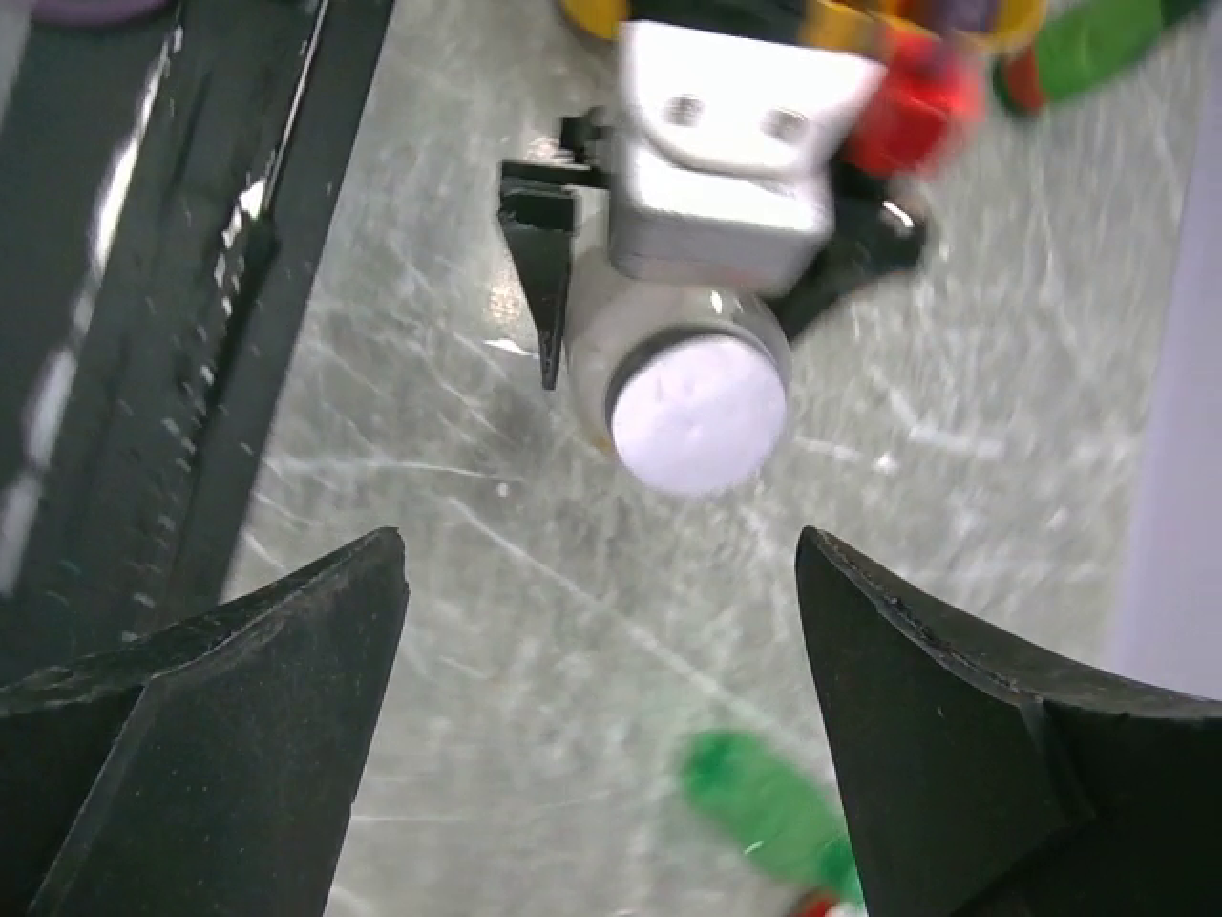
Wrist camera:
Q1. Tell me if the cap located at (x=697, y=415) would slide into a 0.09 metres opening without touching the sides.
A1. yes

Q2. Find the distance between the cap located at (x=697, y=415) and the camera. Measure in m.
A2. 0.219 metres

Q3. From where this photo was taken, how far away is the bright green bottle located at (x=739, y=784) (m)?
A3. 0.521 metres

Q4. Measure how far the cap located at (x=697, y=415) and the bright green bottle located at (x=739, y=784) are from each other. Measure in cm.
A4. 39.1 centimetres

